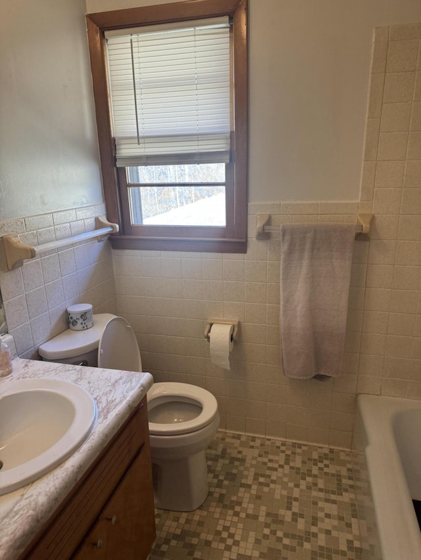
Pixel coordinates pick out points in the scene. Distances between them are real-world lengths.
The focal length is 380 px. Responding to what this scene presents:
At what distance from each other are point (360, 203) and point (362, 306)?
19.8 inches

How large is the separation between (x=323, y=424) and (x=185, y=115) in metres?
1.78

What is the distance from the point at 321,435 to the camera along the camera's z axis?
213cm

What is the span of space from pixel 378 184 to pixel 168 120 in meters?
1.05

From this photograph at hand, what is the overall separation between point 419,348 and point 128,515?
1483 millimetres

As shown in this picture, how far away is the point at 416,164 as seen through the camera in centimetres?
166

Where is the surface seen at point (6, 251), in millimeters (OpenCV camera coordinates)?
(-748, -106, 1409)

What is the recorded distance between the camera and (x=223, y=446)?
2.18m

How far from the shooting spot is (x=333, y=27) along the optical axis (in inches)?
63.7

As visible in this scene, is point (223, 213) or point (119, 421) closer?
point (119, 421)

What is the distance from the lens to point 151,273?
2146mm

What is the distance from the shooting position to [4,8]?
1.38 metres

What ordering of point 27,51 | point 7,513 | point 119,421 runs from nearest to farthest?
point 7,513
point 119,421
point 27,51

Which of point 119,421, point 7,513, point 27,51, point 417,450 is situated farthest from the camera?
point 417,450

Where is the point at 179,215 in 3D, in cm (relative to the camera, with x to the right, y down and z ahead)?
(-17, -35, 208)

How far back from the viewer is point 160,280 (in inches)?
84.4

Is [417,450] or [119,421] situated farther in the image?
[417,450]

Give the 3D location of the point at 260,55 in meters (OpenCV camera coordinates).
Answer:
(0.22, -1.01, 1.72)

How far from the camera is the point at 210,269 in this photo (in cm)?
205

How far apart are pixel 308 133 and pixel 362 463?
1502mm

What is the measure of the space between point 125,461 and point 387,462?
3.36ft

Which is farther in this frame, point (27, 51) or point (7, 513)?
point (27, 51)

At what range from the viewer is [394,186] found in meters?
1.71
